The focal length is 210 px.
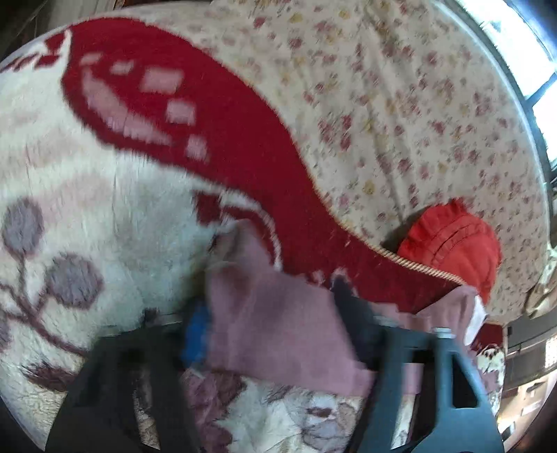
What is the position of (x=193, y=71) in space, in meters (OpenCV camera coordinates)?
(-0.060, -0.115, 0.118)

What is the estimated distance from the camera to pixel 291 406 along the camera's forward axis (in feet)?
0.450

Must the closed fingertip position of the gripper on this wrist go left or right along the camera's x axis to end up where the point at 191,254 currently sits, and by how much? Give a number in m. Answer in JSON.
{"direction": "left", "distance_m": 0.042}

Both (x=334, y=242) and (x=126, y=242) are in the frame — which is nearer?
(x=126, y=242)

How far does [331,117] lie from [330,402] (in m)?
0.378

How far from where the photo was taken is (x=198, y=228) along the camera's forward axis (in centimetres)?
10.6

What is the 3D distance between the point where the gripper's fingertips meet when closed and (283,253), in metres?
0.070

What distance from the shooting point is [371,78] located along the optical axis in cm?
27.6

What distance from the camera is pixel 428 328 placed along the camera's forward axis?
232mm

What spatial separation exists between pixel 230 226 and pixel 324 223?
154 millimetres

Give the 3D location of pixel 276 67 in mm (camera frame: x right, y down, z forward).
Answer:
(2, -231, 245)

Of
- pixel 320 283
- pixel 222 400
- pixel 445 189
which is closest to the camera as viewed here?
pixel 222 400

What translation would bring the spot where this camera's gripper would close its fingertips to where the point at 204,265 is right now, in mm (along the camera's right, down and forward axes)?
(-38, -15, -22)

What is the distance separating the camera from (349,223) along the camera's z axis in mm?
362

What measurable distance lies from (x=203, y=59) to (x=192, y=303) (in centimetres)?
17.8

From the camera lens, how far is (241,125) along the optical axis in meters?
0.144

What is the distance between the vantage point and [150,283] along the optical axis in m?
0.084

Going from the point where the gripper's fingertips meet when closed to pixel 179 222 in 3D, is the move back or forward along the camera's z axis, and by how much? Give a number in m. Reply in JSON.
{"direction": "back", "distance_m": 0.033}

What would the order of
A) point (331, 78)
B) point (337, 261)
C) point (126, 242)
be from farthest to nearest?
point (331, 78)
point (337, 261)
point (126, 242)

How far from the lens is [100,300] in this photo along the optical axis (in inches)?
2.43

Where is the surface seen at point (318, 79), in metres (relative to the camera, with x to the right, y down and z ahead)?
(0.069, -0.239, 0.281)

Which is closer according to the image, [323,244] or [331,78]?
[323,244]

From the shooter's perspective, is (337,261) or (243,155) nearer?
(243,155)

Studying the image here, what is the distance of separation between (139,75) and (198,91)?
45mm

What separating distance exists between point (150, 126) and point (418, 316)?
1.208 ft

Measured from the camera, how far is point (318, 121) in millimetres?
310

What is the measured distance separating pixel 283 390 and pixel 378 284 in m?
0.194
